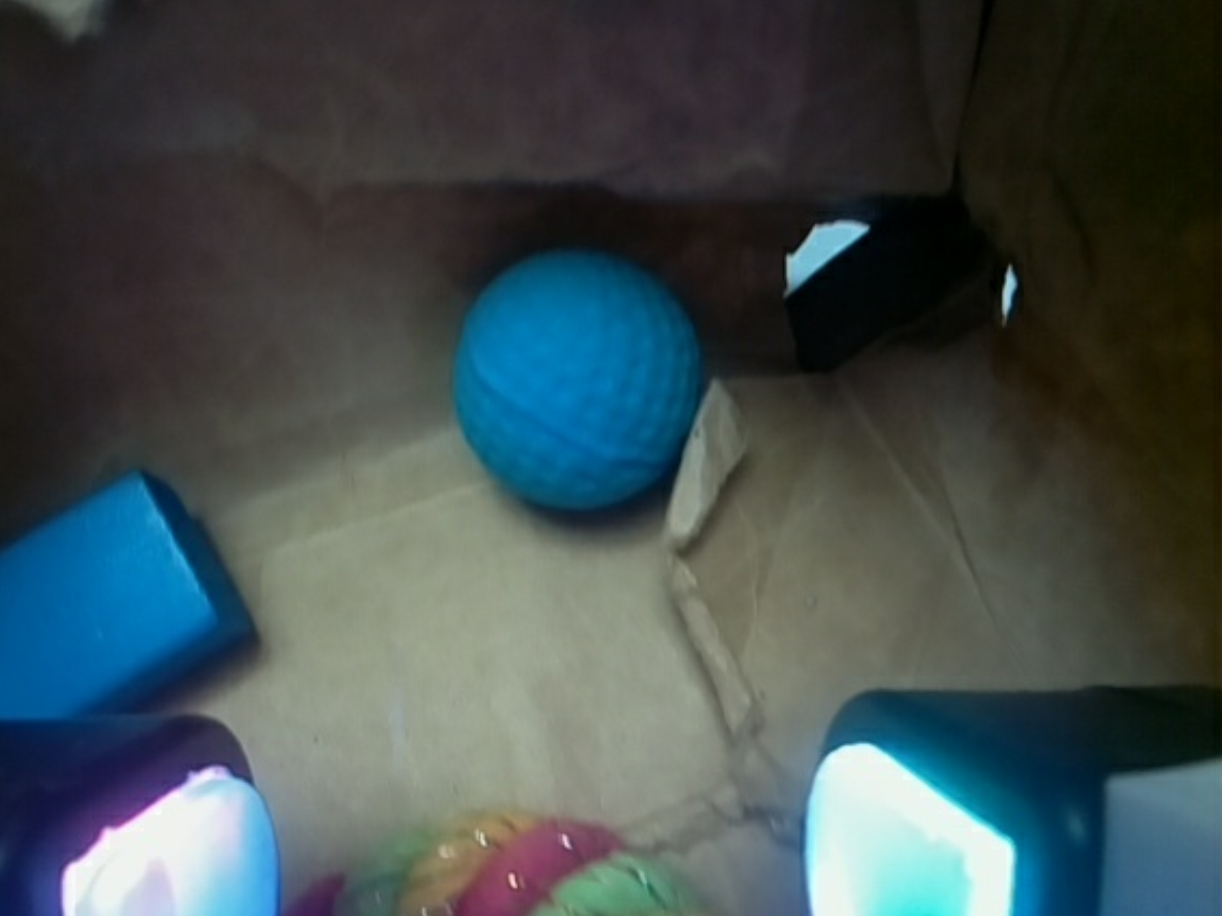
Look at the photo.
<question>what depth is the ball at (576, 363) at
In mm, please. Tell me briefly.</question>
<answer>The ball at (576, 363) is at a depth of 98 millimetres.</answer>
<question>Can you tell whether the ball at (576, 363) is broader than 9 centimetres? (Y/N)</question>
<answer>N</answer>
